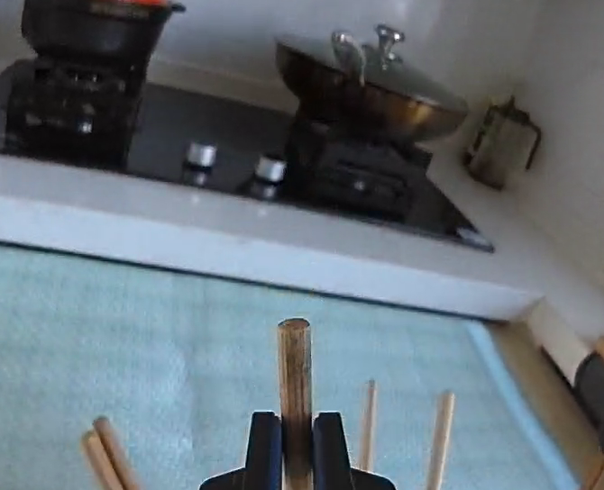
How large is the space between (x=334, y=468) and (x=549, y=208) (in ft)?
3.37

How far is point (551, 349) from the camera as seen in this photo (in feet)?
2.15

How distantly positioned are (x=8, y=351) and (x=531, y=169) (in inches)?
39.57

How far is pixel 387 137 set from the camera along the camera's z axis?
2.542 ft

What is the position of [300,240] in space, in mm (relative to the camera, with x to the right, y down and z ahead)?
(-1, -4, 599)

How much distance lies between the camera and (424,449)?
0.46m

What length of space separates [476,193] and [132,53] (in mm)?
671

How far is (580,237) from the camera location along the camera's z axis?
91.8cm

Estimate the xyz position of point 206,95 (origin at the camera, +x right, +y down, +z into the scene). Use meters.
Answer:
(-0.173, -0.277, 0.990)

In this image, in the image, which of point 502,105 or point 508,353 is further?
point 502,105

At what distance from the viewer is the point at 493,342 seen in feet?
2.18

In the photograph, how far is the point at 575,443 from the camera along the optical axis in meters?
0.53

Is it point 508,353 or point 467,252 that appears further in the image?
point 467,252

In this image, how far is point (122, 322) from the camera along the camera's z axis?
18.58 inches

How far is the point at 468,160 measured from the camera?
3.845 ft

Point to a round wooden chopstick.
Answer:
[294,376]

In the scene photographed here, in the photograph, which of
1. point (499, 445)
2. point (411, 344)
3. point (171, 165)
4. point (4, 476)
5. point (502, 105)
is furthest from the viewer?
point (502, 105)

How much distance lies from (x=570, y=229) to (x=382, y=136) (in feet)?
1.41
